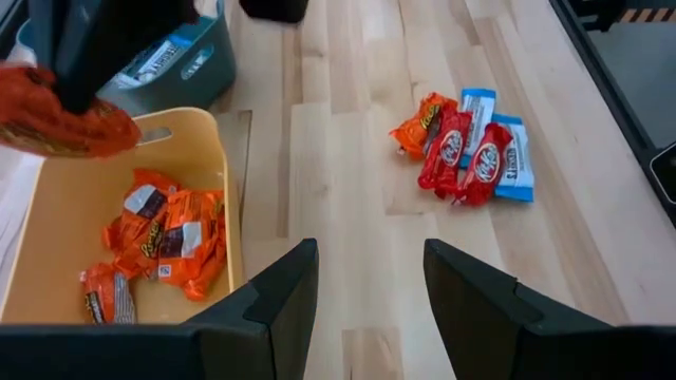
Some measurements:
Input: With a tolerance of 5 centimeters, is the gripper pointed at the red candy near (475, 190)?
[A] No
[B] Yes
Output: [A]
Input: Relative to the TCP, is the yellow bin near (82, 186) off to the right?
[A] Yes
[B] No
Output: [B]
Input: After a 10 centimeters push forward along its pointing axis, is the end effector still shy of the red candy near (475, 190)?
[A] No
[B] Yes
Output: [B]
Input: By how much should the gripper move forward to bring its tips level with the orange packet near (193, 206)?
[A] 33.4 centimeters
[B] 68.3 centimeters
[C] 16.3 centimeters
Output: [C]
Input: What forward advance puts the fingertips level with the yellow bin near (82, 186)?
[A] 32.3 centimeters
[B] 17.8 centimeters
[C] 106.1 centimeters
[D] 58.6 centimeters
Output: [B]
